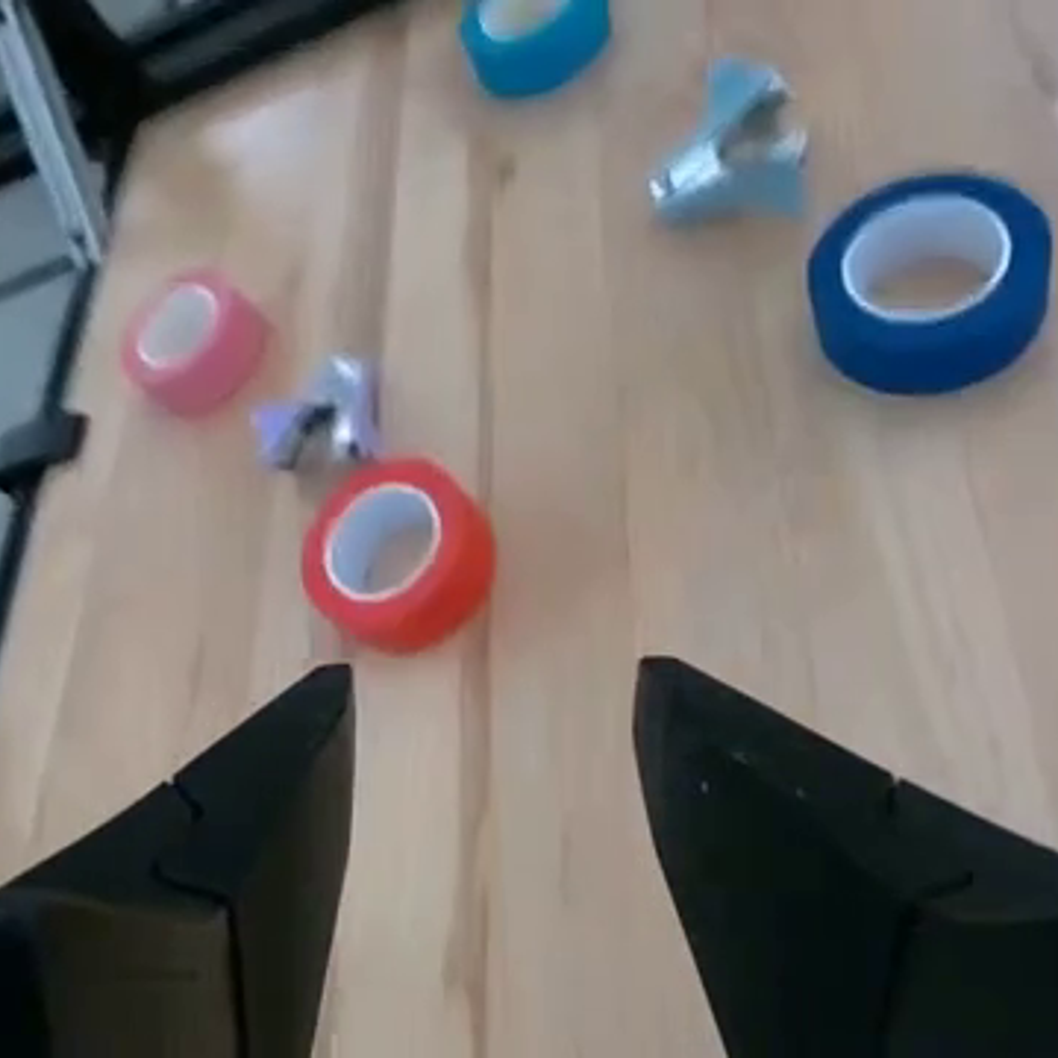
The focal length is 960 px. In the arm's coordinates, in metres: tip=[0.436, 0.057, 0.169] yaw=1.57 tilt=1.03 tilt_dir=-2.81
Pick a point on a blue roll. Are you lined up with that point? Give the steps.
Blue roll: pixel (927, 280)
Where the gripper would land if lowered vertically: (769, 944)
Error right in the image: about 0.083 m
Error up in the image: about 0.170 m
Image right, in the arm's axes = (cos(yaw), sin(yaw)) = (cos(1.57), sin(1.57)) = (0.001, 1.000)
Image up, in the arm's axes = (-sin(yaw), cos(yaw)) = (-1.000, 0.001)
Move = error right * image right + error up * image up = 0.083 * (0.001, 1.000) + 0.170 * (-1.000, 0.001) = (-0.170, 0.083) m
Goal = tip + move = (0.436, 0.057) + (-0.170, 0.083) = (0.266, 0.140) m
Length of the move = sqrt((-0.170)^2 + 0.083^2) = 0.189 m
Lined up (within 0.02 m)? 0.189 >= 0.02, so no
